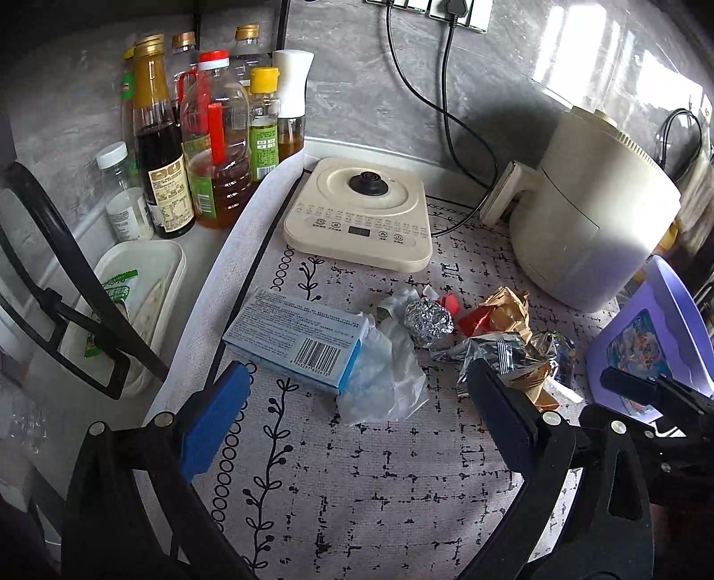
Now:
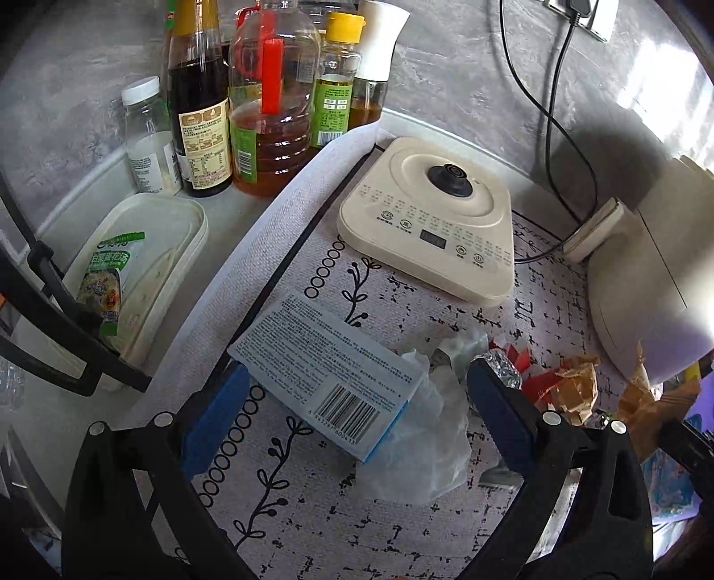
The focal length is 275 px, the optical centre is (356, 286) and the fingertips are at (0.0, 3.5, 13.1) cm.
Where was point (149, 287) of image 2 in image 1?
[150, 310]
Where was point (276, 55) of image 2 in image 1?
[217, 116]
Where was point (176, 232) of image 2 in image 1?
[162, 266]
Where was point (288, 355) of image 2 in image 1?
[267, 328]
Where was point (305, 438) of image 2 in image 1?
[293, 393]
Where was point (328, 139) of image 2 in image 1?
[265, 173]
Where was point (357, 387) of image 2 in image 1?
[320, 337]
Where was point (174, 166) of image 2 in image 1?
[147, 215]
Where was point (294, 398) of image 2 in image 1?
[278, 355]
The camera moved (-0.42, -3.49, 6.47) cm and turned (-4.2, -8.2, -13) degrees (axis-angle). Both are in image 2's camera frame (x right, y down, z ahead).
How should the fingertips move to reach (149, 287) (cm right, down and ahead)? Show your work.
Match in image 1: (150, 310)
Lens distortion: too large to triangulate
Depth ≈ 16.3 cm
Right of the camera ≈ -15.4 cm
Down from the camera ≈ 0.1 cm
Offset = (right, down, depth) - fingertips = (-15.4, 0.1, 16.3) - (0.0, 3.5, 13.1) = (-15.4, -3.4, 3.2) cm
Would closing now pinch that exact spot? no
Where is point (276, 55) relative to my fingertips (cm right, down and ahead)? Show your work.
Match in image 1: (217, 116)
Lens distortion: too large to triangulate
Depth ≈ 14.5 cm
Right of the camera ≈ -5.9 cm
Down from the camera ≈ -17.2 cm
Offset = (right, down, depth) - fingertips = (-5.9, -17.2, 14.5) - (0.0, 3.5, 13.1) = (-5.9, -20.7, 1.4) cm
Would closing now pinch that exact spot? no
